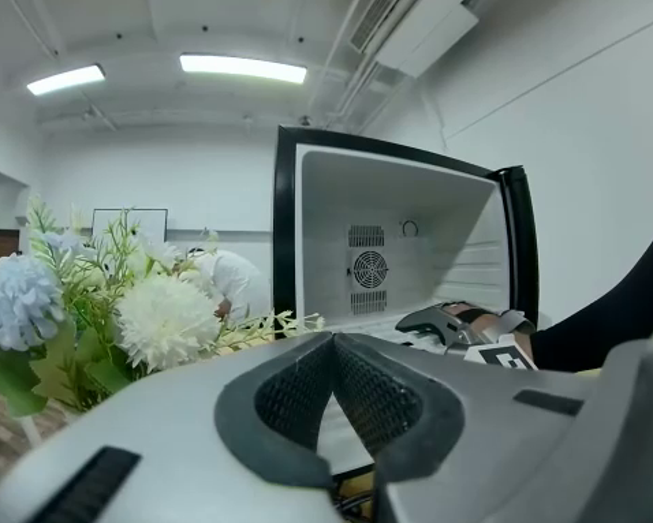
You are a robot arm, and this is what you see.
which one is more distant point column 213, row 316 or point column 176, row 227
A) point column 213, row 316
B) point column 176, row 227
B)
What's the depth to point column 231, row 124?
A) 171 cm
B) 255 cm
B)
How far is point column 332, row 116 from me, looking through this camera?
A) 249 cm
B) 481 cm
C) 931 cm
A)
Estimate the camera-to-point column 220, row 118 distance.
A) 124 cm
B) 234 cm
B)
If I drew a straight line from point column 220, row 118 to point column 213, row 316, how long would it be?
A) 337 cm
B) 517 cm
A)
